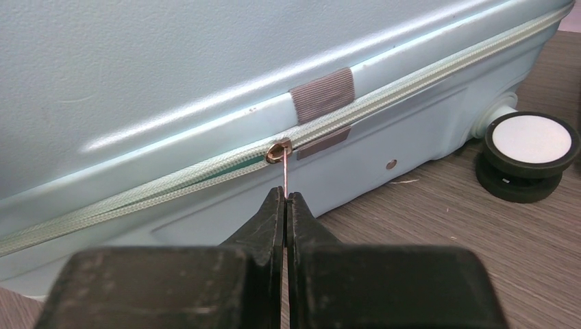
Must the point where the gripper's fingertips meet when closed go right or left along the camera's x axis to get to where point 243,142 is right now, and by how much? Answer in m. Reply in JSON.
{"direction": "left", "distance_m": 0.019}

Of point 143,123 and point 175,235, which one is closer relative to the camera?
point 143,123

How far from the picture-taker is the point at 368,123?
0.540 feet

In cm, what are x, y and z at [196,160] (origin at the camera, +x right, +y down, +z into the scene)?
(-4.4, -0.2, 13.5)

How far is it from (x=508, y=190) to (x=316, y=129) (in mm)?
179

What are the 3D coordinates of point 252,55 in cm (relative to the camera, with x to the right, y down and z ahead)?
(-1.6, -4.5, 12.0)

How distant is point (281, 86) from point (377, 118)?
2.48 inches

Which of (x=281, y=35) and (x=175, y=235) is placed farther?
(x=175, y=235)

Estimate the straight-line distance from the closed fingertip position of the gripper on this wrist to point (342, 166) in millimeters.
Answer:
58

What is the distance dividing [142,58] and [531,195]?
27.2 centimetres

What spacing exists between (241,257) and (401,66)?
140mm

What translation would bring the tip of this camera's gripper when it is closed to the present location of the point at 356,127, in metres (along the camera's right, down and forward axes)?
(0.038, -0.038, 0.012)

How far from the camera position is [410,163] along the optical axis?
24.3cm

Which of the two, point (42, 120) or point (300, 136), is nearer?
point (42, 120)

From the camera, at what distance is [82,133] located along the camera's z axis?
0.111m

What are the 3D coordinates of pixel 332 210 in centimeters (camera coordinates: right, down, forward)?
(3.5, 3.9, 25.8)

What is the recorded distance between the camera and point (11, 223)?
0.116 metres

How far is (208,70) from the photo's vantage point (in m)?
0.117

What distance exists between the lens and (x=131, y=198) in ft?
0.459

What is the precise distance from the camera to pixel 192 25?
10.7 cm

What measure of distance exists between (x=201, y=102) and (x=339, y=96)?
0.208 feet

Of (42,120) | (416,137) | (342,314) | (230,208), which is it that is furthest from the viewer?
(416,137)

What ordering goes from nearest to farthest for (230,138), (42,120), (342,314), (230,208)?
(342,314) → (42,120) → (230,138) → (230,208)

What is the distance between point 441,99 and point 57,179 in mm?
202

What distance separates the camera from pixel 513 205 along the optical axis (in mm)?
231

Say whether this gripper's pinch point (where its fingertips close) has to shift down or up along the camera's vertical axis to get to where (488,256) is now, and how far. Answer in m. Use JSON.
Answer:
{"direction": "down", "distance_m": 0.048}

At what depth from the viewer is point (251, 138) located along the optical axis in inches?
5.41
